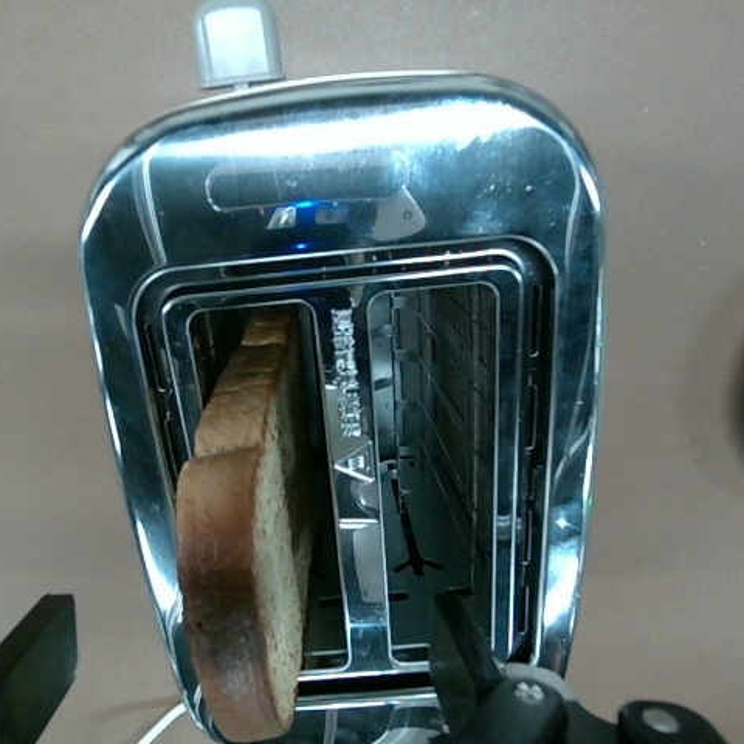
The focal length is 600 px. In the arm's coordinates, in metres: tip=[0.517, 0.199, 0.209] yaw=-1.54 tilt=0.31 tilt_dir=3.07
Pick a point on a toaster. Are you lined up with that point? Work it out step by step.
Toaster: pixel (417, 210)
Where the gripper would land: (255, 605)
Gap right in the picture ≈ 0.044 m
Gap up in the picture ≈ 0.101 m
Picture right, in the arm's axes = (cos(yaw), sin(yaw)) = (cos(-1.54), sin(-1.54)) = (0.031, -1.000)
Picture up, in the arm's axes = (-sin(yaw), cos(yaw)) = (1.000, 0.031)
Move = gap right × picture right + gap up × picture up = 0.044 × (0.031, -1.000) + 0.101 × (1.000, 0.031) = (0.102, -0.041) m
Target = tip + move = (0.517, 0.199) + (0.102, -0.041) = (0.619, 0.158) m
Length of the move = √(0.102² + (-0.041)²) = 0.110 m
Lined up (within 0.02 m)? 0.110 ≥ 0.02, so no
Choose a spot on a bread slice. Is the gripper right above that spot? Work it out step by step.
Bread slice: pixel (245, 533)
Where the gripper would land: (255, 605)
Gap right in the picture ≈ -0.001 m
Gap up in the picture ≈ 0.029 m
Picture right, in the arm's axes = (cos(yaw), sin(yaw)) = (cos(-1.54), sin(-1.54)) = (0.031, -1.000)
Picture up, in the arm's axes = (-sin(yaw), cos(yaw)) = (1.000, 0.031)
Move = gap right × picture right + gap up × picture up = -0.001 × (0.031, -1.000) + 0.029 × (1.000, 0.031) = (0.029, 0.002) m
Target = tip + move = (0.517, 0.199) + (0.029, 0.002) = (0.546, 0.201) m
Length of the move = √(0.029² + 0.002²) = 0.029 m
Lined up (within 0.02 m)? 0.029 ≥ 0.02, so no
